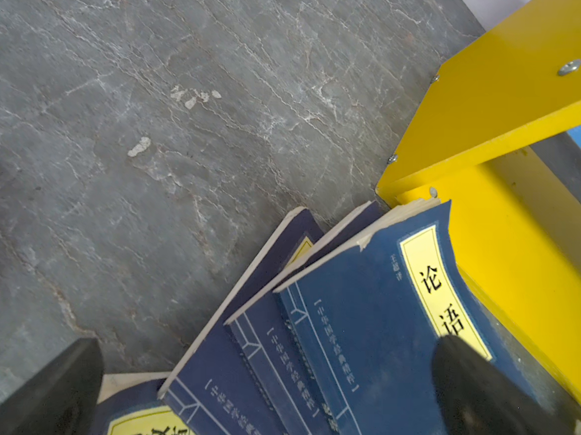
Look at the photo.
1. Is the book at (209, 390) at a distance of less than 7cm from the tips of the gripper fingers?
Nope
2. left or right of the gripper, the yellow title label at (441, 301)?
Right
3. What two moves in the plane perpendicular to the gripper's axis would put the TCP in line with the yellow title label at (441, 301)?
Right by 12.2cm / down by 8.4cm
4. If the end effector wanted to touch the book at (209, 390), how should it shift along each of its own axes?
Left by 2.4cm / down by 7.9cm / forward by 4.1cm
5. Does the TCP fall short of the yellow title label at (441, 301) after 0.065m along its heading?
Yep
